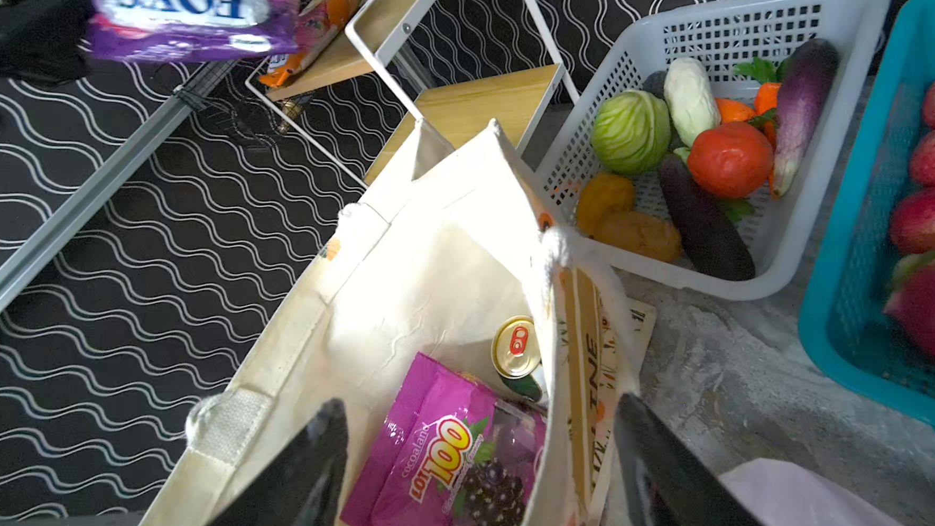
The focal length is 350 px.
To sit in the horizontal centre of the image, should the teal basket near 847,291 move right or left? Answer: left
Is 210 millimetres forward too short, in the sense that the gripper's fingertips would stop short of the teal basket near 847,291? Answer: no
